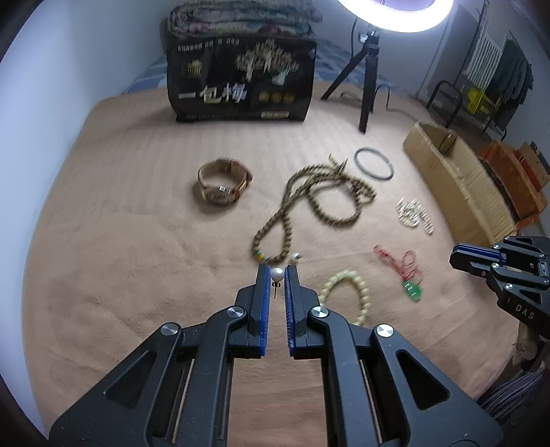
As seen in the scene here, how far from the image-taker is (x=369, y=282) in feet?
0.659

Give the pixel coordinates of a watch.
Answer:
(222, 186)

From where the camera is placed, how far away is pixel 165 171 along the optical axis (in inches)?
9.95

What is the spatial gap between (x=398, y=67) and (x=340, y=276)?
6.864ft

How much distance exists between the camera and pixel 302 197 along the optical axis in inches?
9.91

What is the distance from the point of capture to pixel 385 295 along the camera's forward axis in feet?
0.634

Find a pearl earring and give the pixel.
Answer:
[277, 274]

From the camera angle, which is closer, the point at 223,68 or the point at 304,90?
the point at 223,68

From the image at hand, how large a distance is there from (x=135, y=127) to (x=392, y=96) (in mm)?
702

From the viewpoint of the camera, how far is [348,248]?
8.67 inches

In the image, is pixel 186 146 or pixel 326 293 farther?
pixel 186 146

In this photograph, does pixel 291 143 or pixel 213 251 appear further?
pixel 291 143

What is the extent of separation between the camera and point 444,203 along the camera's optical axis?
0.842 feet

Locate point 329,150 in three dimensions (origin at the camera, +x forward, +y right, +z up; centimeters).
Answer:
(30.8, 8.3, 10.2)

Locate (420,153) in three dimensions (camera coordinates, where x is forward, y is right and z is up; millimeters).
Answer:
(295, 252, 110)

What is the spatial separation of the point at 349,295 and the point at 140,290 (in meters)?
0.208

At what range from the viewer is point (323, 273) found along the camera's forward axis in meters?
0.203

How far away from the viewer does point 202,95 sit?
0.285 meters

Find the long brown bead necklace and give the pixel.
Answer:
[313, 201]

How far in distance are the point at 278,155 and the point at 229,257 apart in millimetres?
161
